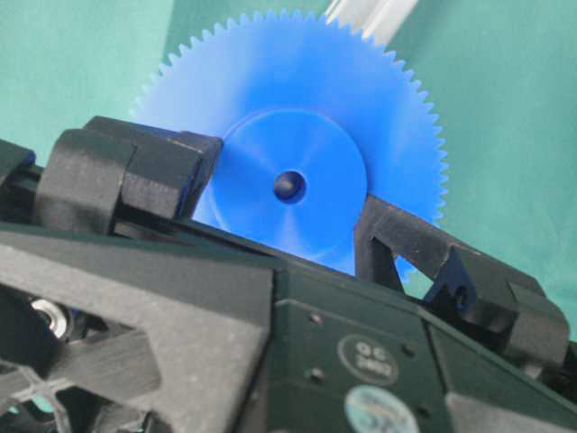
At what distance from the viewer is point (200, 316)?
0.295 feet

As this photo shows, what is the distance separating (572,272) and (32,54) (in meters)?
0.298

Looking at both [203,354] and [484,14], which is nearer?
[203,354]

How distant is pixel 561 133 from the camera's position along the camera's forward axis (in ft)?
0.980

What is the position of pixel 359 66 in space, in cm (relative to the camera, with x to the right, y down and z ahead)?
(2.2, -4.7, 17.3)

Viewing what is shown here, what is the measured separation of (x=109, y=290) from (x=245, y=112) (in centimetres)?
9.4

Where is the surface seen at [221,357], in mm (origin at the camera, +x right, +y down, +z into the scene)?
(-10, 20, 89)

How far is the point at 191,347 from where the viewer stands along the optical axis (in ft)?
0.293

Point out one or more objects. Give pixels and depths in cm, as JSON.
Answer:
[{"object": "gear", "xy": [297, 100], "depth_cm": 17.3}]

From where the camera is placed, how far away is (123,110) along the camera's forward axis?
10.91 inches

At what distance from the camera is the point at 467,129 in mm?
292

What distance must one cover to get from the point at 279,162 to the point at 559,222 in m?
0.203

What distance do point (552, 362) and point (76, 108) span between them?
0.228 m

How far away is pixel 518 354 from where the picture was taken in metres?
0.126

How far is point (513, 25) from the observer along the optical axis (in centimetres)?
28.5

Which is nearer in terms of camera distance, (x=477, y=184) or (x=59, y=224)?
(x=59, y=224)

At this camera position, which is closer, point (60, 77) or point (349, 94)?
point (349, 94)

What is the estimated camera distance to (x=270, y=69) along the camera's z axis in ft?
0.560
